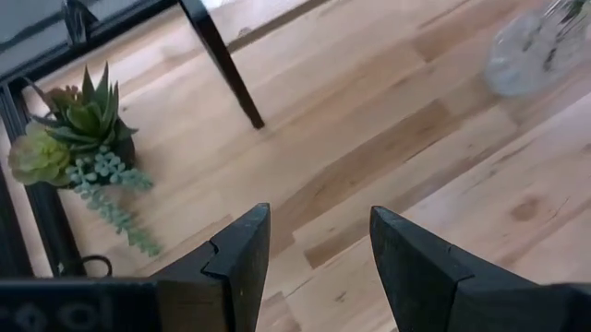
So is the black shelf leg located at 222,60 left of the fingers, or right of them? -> Left, no doubt.
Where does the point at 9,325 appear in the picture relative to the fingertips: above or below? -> The point at 9,325 appears below the fingertips in the picture.
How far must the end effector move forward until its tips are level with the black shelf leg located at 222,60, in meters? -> About 0.146 meters, forward only.
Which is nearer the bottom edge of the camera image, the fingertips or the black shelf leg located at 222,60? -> The fingertips are nearer the bottom of the camera image than the black shelf leg located at 222,60.
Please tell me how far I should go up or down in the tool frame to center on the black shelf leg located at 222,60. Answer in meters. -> Go 0.055 meters up.
